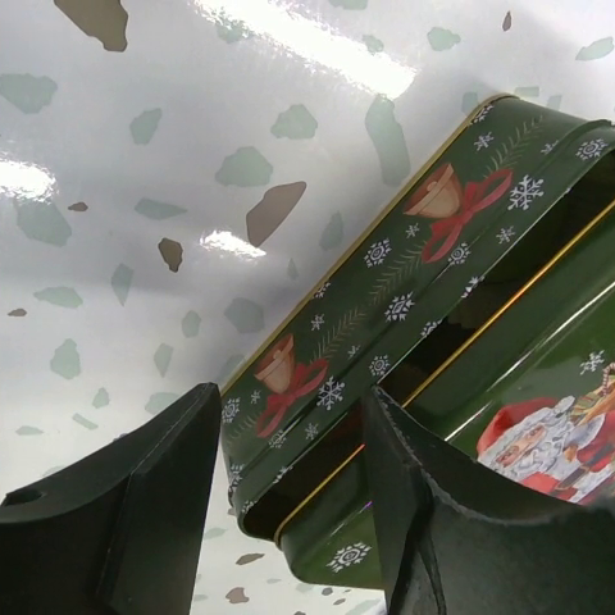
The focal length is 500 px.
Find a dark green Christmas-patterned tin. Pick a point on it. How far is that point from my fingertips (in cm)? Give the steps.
Where the fingertips would meet: pixel (289, 394), depth ≈ 14.8 cm
Dark green Christmas-patterned tin: pixel (527, 172), depth ≈ 14.1 cm
Ahead = object depth - fingertip depth = 14.1 - 14.8 = -0.7 cm
Right of the fingertips ≈ 6.8 cm
Down from the fingertips ≈ -6.4 cm
Straight-line distance = √(ahead² + right² + down²) = √((-0.7)² + 6.8² + (-6.4)²) = 9.4 cm
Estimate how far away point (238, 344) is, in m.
0.19
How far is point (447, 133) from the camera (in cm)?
17.1
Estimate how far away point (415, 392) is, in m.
0.15
